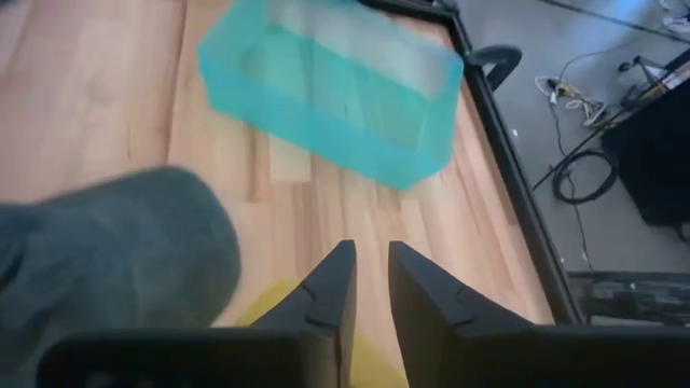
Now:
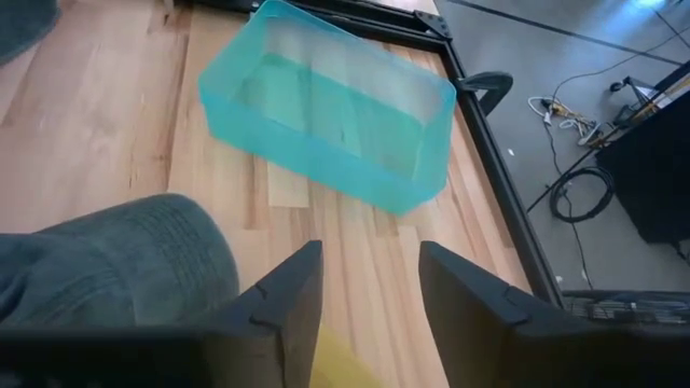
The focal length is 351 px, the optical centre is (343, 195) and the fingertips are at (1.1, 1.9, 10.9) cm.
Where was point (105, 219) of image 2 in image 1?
[108, 194]
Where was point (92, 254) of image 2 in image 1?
[94, 228]
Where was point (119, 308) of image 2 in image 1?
[121, 282]
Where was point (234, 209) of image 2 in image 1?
[235, 182]
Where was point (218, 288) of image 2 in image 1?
[218, 258]
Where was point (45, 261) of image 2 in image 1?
[44, 233]
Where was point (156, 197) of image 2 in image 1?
[158, 172]
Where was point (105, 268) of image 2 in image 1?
[107, 243]
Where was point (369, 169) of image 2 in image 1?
[373, 144]
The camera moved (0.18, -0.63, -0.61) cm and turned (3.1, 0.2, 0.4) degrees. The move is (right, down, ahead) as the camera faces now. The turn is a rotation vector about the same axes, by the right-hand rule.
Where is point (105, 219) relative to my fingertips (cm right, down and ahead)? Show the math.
Same point in image 1: (108, 194)
Lens distortion: small
Corrected for the turn = (108, 194) rotated by (-3.1, -0.2, -0.4) degrees = (106, 215)
Parallax in y = 215 - 219 = -4 px, too small to triangulate
Depth ≈ 25.6 cm
Right of the camera ≈ -17.6 cm
Down from the camera ≈ 1.7 cm
From the fingertips = (right, down, depth) - fingertips = (-17.6, 1.7, 25.6) - (1.1, 1.9, 10.9) = (-18.7, -0.2, 14.7) cm
Between the fingers? no
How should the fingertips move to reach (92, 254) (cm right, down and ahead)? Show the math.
Same point in image 1: (94, 228)
Lens distortion: small
Corrected for the turn = (94, 228) rotated by (-3.1, -0.2, -0.4) degrees = (91, 249)
Parallax in y = 249 - 254 = -5 px, too small to triangulate
Depth ≈ 23.1 cm
Right of the camera ≈ -16.7 cm
Down from the camera ≈ 3.9 cm
From the fingertips = (right, down, depth) - fingertips = (-16.7, 3.9, 23.1) - (1.1, 1.9, 10.9) = (-17.8, 2.0, 12.2) cm
Between the fingers? no
